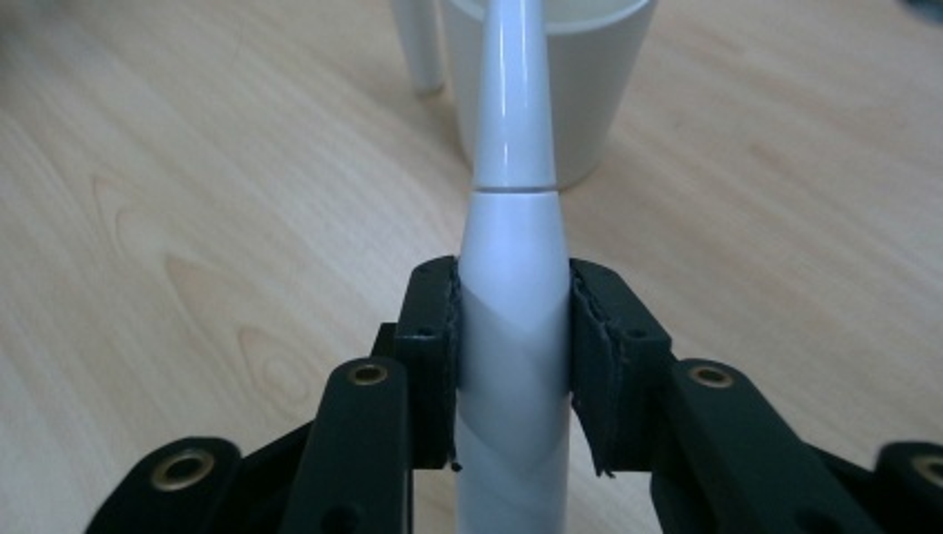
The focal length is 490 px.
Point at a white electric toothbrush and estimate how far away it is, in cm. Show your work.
Location: (512, 426)
Edges: (459, 267), (568, 267)
Apparent span = 568 - 459 = 109 px
True span ≈ 2.1 cm
Distance from the camera = focal length × true span / apparent span = 490 × 2.1 / 109 = 9.4 cm
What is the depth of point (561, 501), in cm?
9.9
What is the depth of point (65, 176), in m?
0.251
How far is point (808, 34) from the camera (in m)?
0.261
